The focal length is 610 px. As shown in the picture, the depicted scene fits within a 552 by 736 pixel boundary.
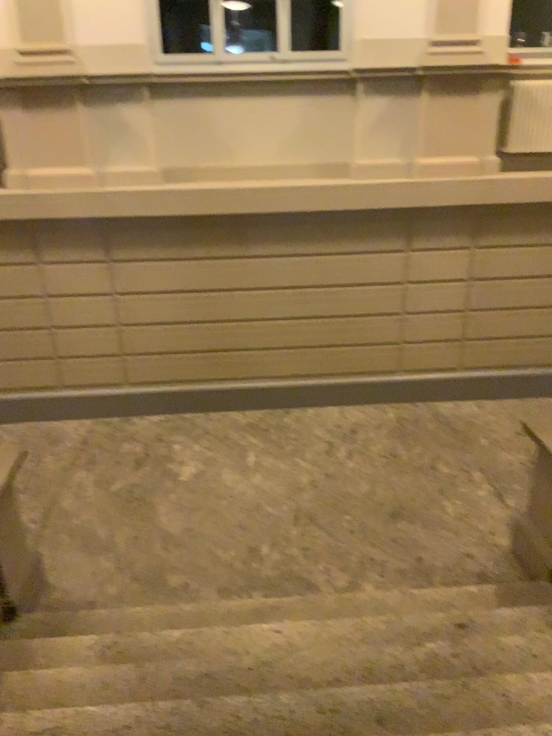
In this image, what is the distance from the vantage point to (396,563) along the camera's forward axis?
4.05 metres

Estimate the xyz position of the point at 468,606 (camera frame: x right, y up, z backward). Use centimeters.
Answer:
(111, -141, -348)

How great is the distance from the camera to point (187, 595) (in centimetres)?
376

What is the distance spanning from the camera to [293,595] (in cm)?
371

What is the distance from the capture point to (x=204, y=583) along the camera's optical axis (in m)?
3.89

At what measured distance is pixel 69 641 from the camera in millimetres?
3189

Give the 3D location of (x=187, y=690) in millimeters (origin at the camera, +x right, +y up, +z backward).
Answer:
(-389, -1462, -2697)

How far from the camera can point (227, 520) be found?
180 inches

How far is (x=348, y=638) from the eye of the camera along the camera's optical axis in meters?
3.08

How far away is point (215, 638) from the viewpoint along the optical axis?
10.5 ft

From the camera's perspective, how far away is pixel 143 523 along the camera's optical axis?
4.56 metres

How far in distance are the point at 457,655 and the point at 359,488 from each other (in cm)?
210

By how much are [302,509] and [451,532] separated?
1110 millimetres

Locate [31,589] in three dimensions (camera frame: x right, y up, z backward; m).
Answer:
(-1.46, -1.38, -3.65)
